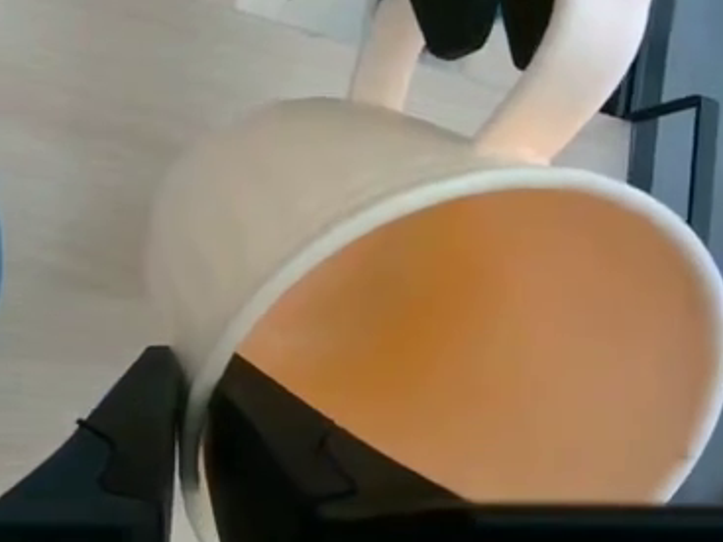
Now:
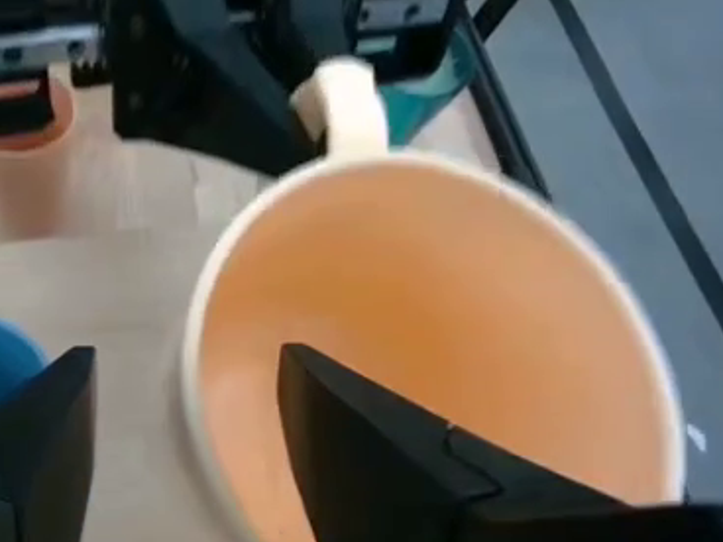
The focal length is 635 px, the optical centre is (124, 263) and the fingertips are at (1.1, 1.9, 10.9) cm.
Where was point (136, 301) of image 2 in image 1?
[142, 100]
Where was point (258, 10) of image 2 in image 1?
out of view
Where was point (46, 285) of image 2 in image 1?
[9, 25]
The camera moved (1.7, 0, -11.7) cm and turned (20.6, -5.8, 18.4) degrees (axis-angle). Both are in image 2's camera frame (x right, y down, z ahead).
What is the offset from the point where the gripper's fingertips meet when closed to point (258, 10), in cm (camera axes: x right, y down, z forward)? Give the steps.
In image 1: out of view, so can't triangulate
Estimated depth ≈ 21.1 cm
Right of the camera = (x - centre x) * depth / focal length = (258 - 124) * 21.1 / 635 = 4.5 cm
Down from the camera = (y - centre y) * depth / focal length = (10 - 263) * 21.1 / 635 = -8.4 cm
From the fingertips = (right, down, depth) - fingertips = (4.5, -8.4, 21.1) - (1.1, 1.9, 10.9) = (3.4, -10.3, 10.2) cm
Between the fingers? no
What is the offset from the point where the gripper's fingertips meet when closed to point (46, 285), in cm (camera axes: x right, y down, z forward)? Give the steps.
In image 1: (9, 25)
Lens distortion: small, but the parallax is too slight for a reliable depth
Estimated depth ≈ 36.1 cm
Right of the camera = (x - centre x) * depth / focal length = (46 - 124) * 36.1 / 635 = -4.4 cm
Down from the camera = (y - centre y) * depth / focal length = (285 - 263) * 36.1 / 635 = 1.3 cm
From the fingertips = (right, down, depth) - fingertips = (-4.4, 1.3, 36.1) - (1.1, 1.9, 10.9) = (-5.5, -0.6, 25.2) cm
Between the fingers? no
